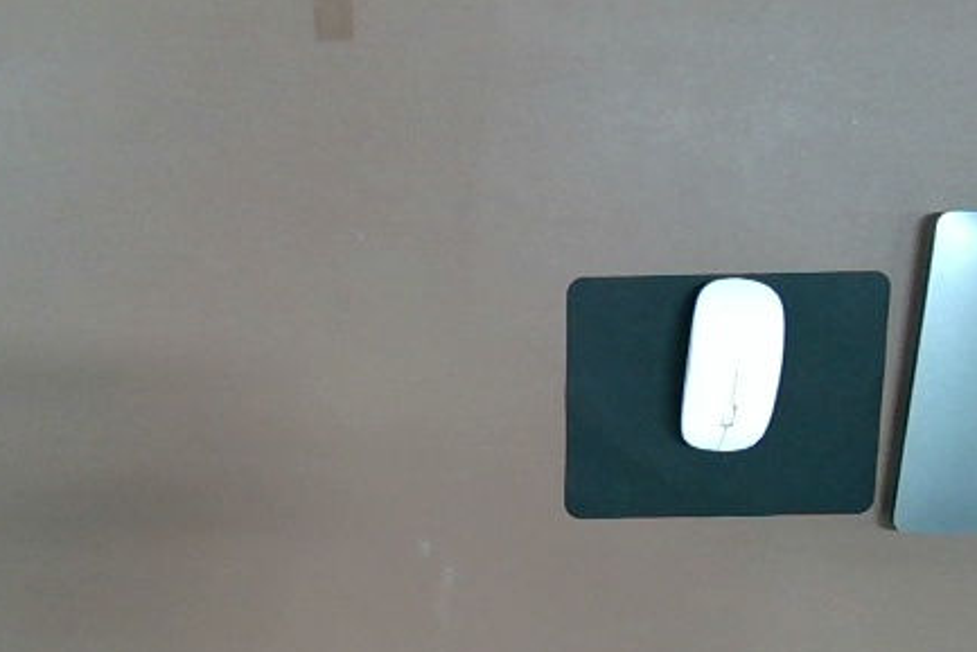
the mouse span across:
6 cm.
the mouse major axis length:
11 cm.
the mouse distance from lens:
55 cm.
